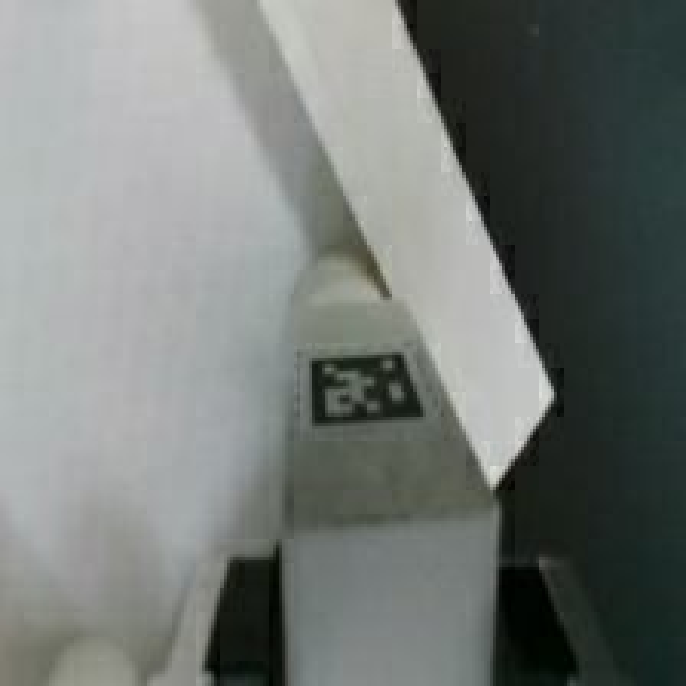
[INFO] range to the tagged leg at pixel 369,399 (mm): 85
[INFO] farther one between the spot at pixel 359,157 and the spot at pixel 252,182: spot at pixel 252,182
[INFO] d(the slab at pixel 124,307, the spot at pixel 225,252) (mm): 34
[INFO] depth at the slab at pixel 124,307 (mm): 157
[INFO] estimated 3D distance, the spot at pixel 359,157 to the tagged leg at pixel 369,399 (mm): 56
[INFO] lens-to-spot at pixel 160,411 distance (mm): 164
